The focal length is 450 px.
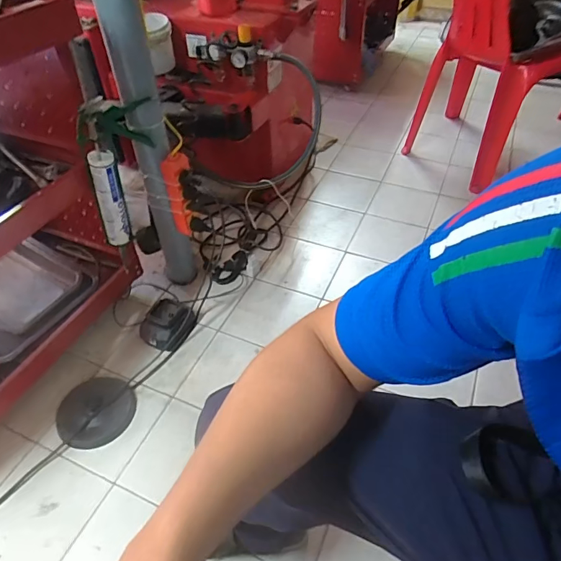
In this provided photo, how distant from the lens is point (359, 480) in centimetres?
39.7

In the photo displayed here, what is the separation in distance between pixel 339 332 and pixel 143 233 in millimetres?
910

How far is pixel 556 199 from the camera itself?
0.698ft

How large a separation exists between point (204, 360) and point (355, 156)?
93.6cm

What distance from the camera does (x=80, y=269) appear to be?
107.1cm

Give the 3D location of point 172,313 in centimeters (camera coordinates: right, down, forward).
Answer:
(-25.5, 7.7, 105.5)

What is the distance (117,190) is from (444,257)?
78.1cm

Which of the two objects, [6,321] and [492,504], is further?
[6,321]

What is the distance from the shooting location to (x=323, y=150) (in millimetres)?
1597

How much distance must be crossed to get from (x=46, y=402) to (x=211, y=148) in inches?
29.67

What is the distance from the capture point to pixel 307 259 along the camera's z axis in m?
1.228

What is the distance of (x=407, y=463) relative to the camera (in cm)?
40.8

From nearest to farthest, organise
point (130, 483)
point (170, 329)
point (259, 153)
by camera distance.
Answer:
point (130, 483)
point (170, 329)
point (259, 153)

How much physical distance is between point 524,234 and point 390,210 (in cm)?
116.4

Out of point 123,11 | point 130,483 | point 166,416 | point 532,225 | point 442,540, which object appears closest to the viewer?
point 532,225

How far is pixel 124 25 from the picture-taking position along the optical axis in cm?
75.1

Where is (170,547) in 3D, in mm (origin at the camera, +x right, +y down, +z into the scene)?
(-62, 151, 252)

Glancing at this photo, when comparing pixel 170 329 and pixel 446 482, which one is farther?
pixel 170 329

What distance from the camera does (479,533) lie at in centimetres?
37.8

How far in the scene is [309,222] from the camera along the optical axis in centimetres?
135.0

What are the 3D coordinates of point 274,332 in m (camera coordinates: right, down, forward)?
(-0.014, 0.129, 1.095)

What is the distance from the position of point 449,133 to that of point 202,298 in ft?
3.874

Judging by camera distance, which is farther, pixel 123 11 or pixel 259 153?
pixel 259 153
